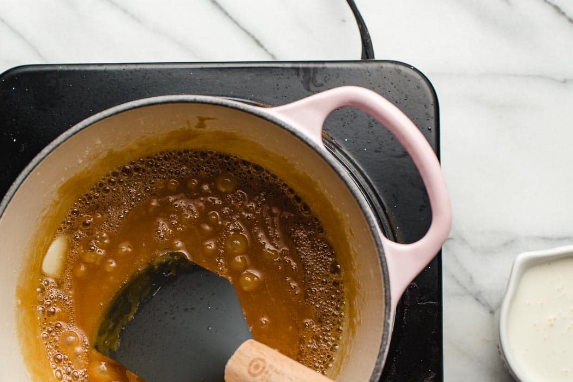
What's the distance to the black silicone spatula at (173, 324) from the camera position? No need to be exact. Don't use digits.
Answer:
eighteen inches
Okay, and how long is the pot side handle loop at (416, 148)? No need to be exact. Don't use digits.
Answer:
three inches
